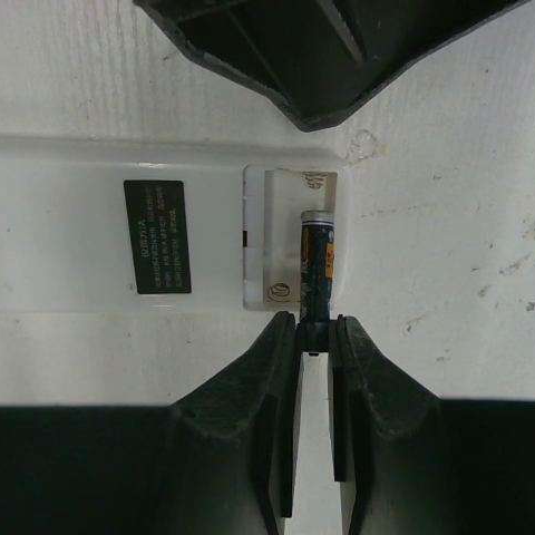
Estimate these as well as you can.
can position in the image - No can in this image
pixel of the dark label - (156, 236)
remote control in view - True
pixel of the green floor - No green floor visible
